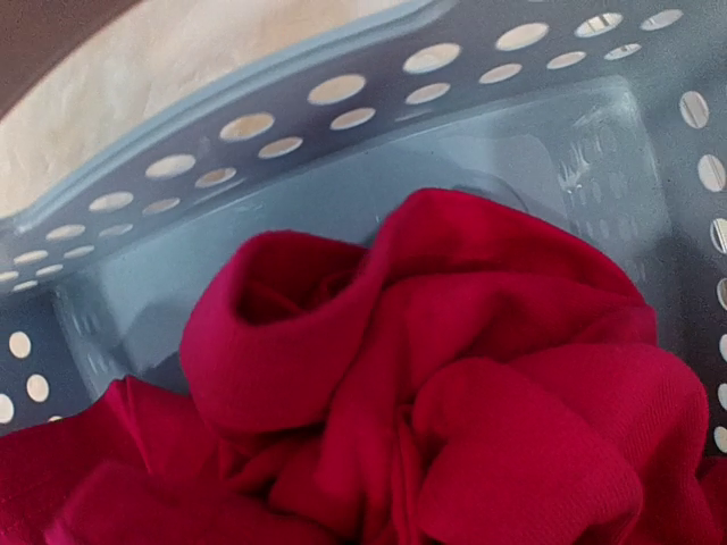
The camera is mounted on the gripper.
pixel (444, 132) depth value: 8.5 centimetres
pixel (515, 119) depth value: 8.2 centimetres
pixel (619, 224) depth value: 8.3 centimetres
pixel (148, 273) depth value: 10.0 centimetres
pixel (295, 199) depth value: 9.2 centimetres
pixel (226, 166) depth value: 6.8 centimetres
